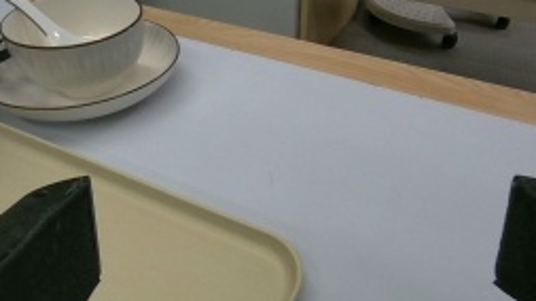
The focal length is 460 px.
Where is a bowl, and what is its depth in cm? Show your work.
Position in the image: (79, 66)
Opposite edges: (7, 44), (140, 44)
Span in the image = 140 - 7 = 133 px
Actual span ≈ 9.8 cm
Distance = focal length · actual span / span in the image = 460 · 9.8 / 133 = 33.9 cm
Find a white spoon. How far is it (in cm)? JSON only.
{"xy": [26, 7], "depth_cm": 39.3}
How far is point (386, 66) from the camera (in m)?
0.489
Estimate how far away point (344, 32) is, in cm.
185.5
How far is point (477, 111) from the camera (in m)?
0.393
